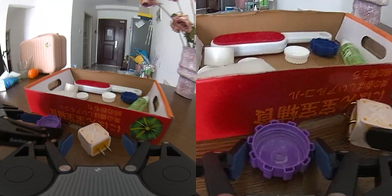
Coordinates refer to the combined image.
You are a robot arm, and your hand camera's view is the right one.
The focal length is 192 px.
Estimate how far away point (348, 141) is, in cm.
18.2
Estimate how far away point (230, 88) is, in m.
0.140
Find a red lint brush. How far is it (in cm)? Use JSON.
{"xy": [249, 41], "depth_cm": 30.0}
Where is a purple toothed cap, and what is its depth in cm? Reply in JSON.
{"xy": [280, 151], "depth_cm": 14.5}
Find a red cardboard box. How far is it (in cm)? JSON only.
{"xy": [237, 109], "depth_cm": 15.5}
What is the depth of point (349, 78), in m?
0.172
